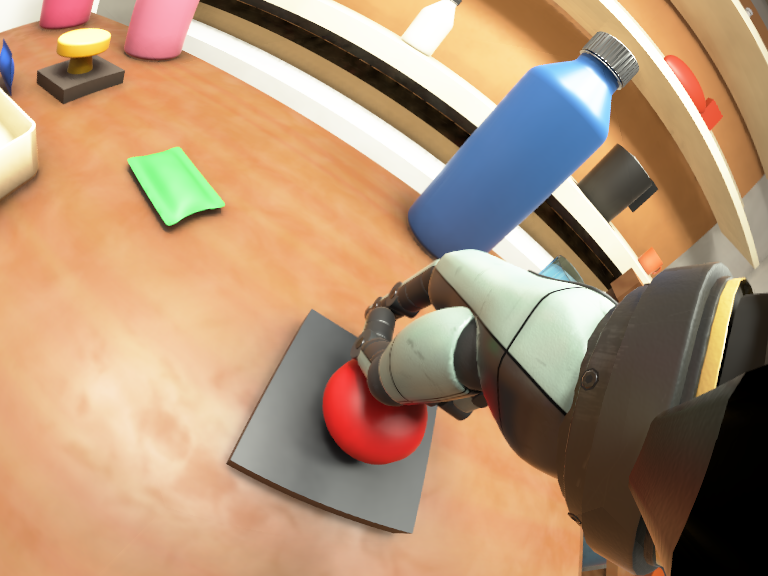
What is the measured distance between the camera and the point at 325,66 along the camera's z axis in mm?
795

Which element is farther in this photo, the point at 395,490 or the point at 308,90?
the point at 308,90

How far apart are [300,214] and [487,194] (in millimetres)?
183

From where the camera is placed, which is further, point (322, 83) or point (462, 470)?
point (322, 83)

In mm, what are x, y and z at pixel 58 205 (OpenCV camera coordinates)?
(-240, -61, 146)

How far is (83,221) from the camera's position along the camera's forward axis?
0.513 feet

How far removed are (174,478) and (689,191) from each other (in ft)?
6.88

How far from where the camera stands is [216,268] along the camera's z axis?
207 mm

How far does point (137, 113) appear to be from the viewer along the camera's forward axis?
0.24 m

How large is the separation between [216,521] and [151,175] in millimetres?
245

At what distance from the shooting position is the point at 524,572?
0.18 metres

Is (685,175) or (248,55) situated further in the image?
(685,175)

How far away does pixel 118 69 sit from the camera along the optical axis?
0.758 feet

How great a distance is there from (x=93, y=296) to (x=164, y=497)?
0.405 feet

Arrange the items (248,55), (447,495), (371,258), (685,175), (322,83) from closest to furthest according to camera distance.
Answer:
(447,495)
(371,258)
(248,55)
(322,83)
(685,175)

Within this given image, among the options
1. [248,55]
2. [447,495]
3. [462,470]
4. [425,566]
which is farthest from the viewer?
[248,55]

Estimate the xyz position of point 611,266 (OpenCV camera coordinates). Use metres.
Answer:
(1.110, -0.105, 1.308)

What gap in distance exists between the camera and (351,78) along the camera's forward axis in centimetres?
80.7

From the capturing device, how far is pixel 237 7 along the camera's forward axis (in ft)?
2.62

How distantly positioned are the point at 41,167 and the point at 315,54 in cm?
86.9

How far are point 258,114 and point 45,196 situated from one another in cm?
28.2

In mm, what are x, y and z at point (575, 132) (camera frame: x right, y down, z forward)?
(176, -143, 238)

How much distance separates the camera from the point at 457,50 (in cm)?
111.1
